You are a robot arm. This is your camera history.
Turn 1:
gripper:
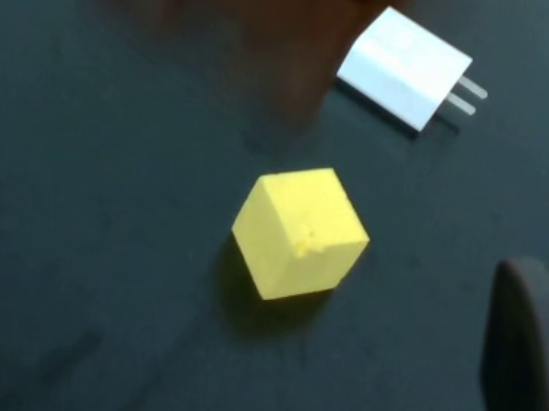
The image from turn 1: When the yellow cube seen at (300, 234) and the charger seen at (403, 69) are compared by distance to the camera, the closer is the yellow cube.
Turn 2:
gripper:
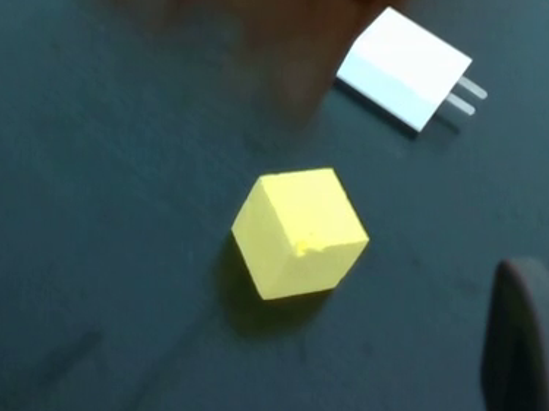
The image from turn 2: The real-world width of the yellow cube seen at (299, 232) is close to 48 millimetres.
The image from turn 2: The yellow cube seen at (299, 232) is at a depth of 332 millimetres.
